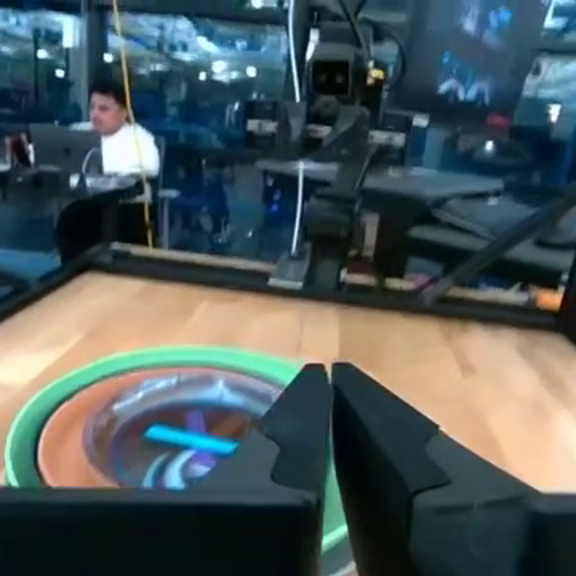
(1) what's the side-to-side gap from the fingers to the plates at column 160, row 440
Give it in cm. Tell me briefly.
Solution: Should be 9.0 cm to the left.
(2) Forward distance along the gripper's pointing direction, fingertips to the plates at column 160, row 440, in cm? Tell me briefly.
Solution: It's 20.1 cm.
(3) What's the tool-frame vertical offset between the gripper's line and the plates at column 160, row 440, in cm? Tell me briefly.
Solution: Shift 16.0 cm down to line up.
